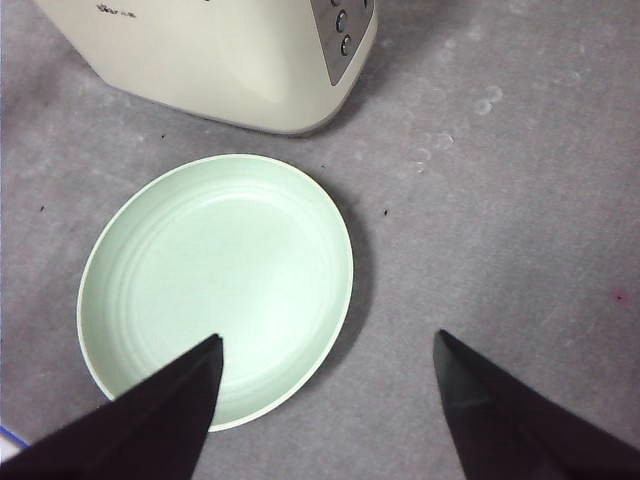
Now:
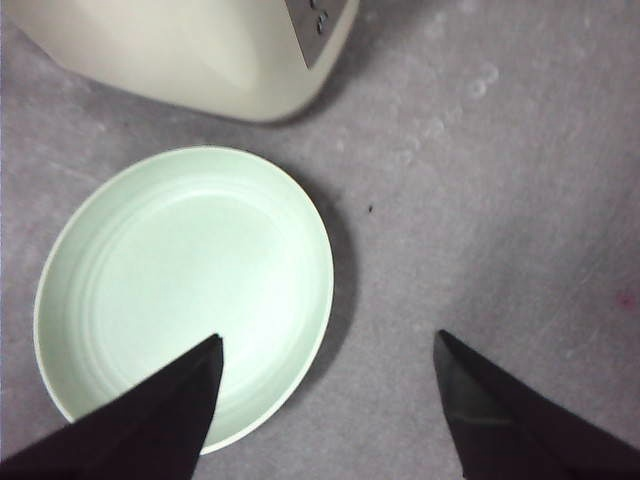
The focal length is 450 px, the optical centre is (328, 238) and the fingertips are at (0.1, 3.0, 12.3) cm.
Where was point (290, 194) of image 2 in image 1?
[314, 198]
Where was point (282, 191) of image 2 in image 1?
[306, 195]
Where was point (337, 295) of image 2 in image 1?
[355, 290]
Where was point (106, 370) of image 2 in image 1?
[140, 354]
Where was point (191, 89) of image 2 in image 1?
[227, 102]
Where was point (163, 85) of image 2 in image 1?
[201, 98]
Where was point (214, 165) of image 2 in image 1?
[244, 171]
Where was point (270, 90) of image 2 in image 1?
[296, 104]
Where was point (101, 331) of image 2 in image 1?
[136, 320]
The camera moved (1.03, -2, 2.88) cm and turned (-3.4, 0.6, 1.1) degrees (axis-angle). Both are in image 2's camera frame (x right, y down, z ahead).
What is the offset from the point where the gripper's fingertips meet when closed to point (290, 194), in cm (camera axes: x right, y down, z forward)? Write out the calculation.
Same point in image 1: (314, 198)
Lens distortion: small
With the camera's turn undone = (314, 198) rotated by (3.4, -0.6, -1.1) degrees = (308, 171)
Disparity in y = 171 - 194 = -23 px
Pixels from centre = 171 - 238 = -67 px
Depth = (focal length * move down - pixels from centre * move ahead) / disparity = (450 * (-2) - (-67) * 2.88) / (-23) = (-900 - (-192.96)) / (-23) = -707.04 / (-23) = 30.7 cm
Right of the camera = (x - centre x) * depth / focal length = (290 - 328) * 30.7 / 450 = -2.6 cm
Down from the camera = (y - centre y) * depth / focal length = (194 - 238) * 30.7 / 450 = -3.0 cm
Offset = (right, down, depth) - fingertips = (-2.6, -3.0, 30.7) - (0.1, 3.0, 12.3) = (-2.7, -6.0, 18.4) cm
Between the fingers? no
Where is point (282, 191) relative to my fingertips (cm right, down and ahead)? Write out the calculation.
Same point in image 1: (306, 195)
Lens distortion: small
With the camera's turn undone = (306, 195) rotated by (3.4, -0.6, -1.1) degrees = (300, 168)
Disparity in y = 168 - 191 = -23 px
Pixels from centre = 168 - 238 = -70 px
Depth = (focal length * move down - pixels from centre * move ahead) / disparity = (450 * (-2) - (-70) * 2.88) / (-23) = (-900 - (-201.6)) / (-23) = -698.4 / (-23) = 30.4 cm
Right of the camera = (x - centre x) * depth / focal length = (282 - 328) * 30.4 / 450 = -3.1 cm
Down from the camera = (y - centre y) * depth / focal length = (191 - 238) * 30.4 / 450 = -3.2 cm
Offset = (right, down, depth) - fingertips = (-3.1, -3.2, 30.4) - (0.1, 3.0, 12.3) = (-3.2, -6.2, 18.1) cm
Between the fingers? no
